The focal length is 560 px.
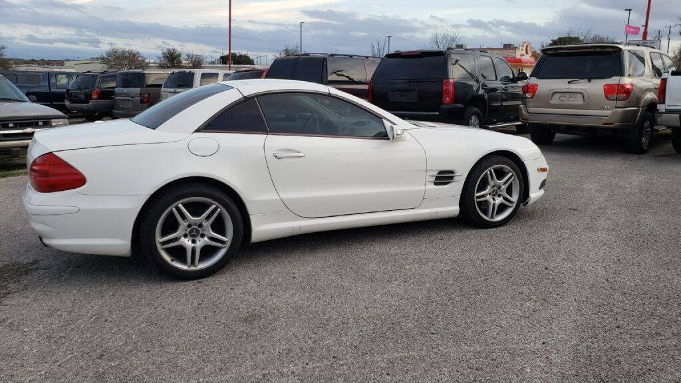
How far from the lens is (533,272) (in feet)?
13.6

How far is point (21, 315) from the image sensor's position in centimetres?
345

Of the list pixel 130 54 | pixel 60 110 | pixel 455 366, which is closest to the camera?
pixel 455 366

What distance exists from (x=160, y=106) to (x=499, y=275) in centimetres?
304

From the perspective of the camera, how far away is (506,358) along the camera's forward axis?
9.59ft

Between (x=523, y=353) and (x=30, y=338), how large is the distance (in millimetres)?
2733

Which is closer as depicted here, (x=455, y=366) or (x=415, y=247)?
(x=455, y=366)

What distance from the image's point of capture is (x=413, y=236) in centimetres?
504

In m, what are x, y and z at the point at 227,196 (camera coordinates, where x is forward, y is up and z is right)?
(4.08, -0.04, -0.82)

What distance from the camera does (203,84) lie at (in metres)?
14.5

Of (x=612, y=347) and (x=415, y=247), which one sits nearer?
(x=612, y=347)

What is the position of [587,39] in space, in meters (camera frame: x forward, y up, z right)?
(39.38, 10.73, 17.44)

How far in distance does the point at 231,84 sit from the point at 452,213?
2246 millimetres

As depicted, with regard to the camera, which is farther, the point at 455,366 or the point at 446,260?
the point at 446,260

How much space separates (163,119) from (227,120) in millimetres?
491

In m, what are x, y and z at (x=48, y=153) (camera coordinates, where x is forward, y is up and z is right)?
(3.70, 0.25, -1.94)

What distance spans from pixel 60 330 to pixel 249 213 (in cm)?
146

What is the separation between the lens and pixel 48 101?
2130 cm

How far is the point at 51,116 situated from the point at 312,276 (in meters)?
6.86

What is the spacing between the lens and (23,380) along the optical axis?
107 inches

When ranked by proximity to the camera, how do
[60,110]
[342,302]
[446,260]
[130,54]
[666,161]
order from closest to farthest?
[342,302] → [446,260] → [666,161] → [60,110] → [130,54]

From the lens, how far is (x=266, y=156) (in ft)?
13.7

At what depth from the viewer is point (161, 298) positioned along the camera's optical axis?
146 inches
